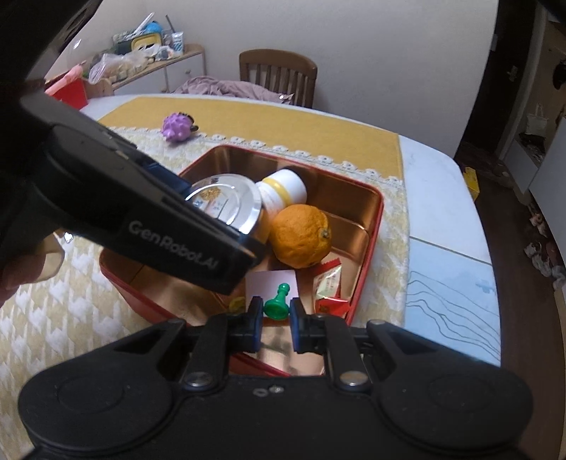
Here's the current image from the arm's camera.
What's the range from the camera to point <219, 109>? 484 mm
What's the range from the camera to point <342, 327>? 88 mm
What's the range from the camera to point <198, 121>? 445 mm
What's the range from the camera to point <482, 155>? 1970 mm
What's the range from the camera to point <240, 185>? 177 mm
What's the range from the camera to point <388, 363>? 62 mm
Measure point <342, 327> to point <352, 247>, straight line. 178 mm
